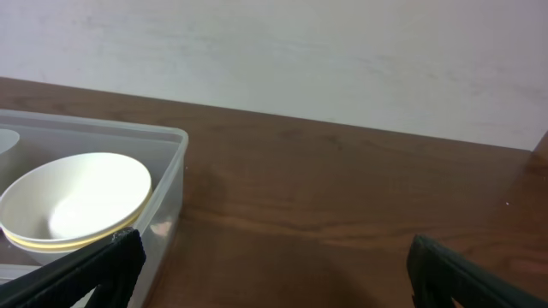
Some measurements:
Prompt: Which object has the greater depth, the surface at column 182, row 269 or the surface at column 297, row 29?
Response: the surface at column 297, row 29

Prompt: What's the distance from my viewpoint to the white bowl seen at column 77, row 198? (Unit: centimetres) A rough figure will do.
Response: approximately 27 centimetres

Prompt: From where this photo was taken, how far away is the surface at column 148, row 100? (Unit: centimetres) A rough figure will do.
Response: approximately 60 centimetres

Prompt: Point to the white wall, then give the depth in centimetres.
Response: column 343, row 59, 55 centimetres

